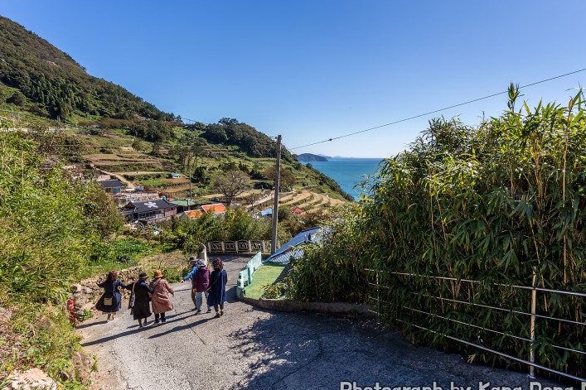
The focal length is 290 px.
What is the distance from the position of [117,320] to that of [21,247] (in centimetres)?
294

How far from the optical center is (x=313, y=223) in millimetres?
22732

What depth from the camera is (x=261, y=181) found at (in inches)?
2376

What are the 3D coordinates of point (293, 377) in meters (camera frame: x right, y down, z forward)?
(0.01, 2.01, 3.28)

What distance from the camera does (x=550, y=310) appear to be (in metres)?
2.44

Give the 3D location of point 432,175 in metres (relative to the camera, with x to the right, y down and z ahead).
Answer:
(1.45, -0.20, 3.00)

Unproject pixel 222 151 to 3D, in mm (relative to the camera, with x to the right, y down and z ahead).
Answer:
(-17967, -11136, 76819)

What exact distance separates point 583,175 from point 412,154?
1731 mm

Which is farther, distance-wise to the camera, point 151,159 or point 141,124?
point 141,124

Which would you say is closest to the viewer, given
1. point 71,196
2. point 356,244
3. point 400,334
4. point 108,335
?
point 400,334

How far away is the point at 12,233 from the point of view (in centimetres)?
438

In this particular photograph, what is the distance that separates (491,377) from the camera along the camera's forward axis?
267 cm

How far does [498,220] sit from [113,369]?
4.96 meters

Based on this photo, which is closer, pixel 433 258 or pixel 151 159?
pixel 433 258

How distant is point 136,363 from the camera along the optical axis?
4.24 meters

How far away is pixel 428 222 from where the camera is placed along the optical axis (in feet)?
10.1

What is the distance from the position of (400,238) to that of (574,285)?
5.06 ft

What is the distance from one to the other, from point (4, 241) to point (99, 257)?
38.7ft

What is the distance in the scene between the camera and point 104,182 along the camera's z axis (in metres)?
41.6

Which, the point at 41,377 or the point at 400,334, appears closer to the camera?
the point at 41,377

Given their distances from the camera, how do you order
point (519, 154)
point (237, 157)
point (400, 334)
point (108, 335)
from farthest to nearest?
point (237, 157), point (108, 335), point (400, 334), point (519, 154)

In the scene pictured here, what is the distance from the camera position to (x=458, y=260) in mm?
2811

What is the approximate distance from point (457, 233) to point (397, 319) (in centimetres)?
159
